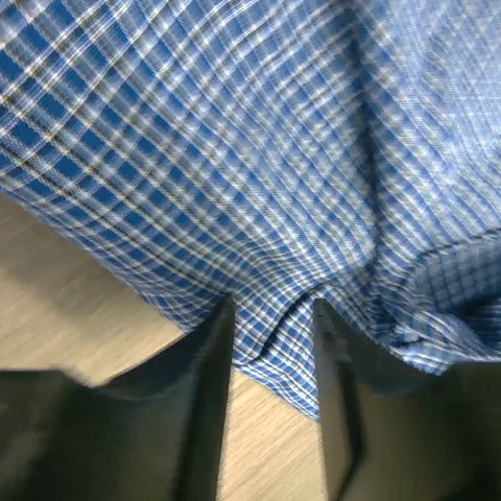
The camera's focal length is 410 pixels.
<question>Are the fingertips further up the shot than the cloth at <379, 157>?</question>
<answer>No.</answer>
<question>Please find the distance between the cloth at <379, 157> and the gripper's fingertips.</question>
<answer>It measures 64 mm.</answer>
